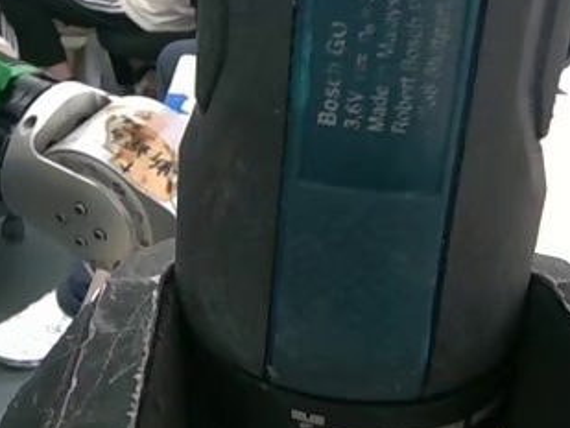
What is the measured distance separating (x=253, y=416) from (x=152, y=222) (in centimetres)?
18.1

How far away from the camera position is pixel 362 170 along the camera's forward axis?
62 millimetres

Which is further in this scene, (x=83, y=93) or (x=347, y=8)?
(x=83, y=93)

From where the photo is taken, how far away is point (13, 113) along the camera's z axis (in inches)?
10.19

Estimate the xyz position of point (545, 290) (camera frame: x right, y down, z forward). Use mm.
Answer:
(27, 8, 76)

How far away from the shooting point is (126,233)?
0.253m

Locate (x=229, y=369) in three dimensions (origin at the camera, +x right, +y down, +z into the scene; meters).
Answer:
(-0.005, 0.015, 0.073)

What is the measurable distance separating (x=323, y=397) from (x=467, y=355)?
0.048 ft

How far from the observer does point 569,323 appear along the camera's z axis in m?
0.070

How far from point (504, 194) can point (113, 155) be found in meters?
0.199

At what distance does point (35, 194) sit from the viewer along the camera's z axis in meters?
0.259

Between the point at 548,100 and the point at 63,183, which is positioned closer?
the point at 548,100

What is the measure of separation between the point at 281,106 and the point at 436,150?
0.045 feet

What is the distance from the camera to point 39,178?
0.833 feet

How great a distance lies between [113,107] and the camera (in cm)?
26.1

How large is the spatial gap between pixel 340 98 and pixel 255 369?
0.028 metres

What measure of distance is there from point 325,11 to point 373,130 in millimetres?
11

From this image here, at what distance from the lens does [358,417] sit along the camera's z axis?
0.071 m

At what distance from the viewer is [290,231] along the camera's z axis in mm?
65

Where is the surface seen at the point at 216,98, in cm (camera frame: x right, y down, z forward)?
(-0.6, -1.1, 6.6)
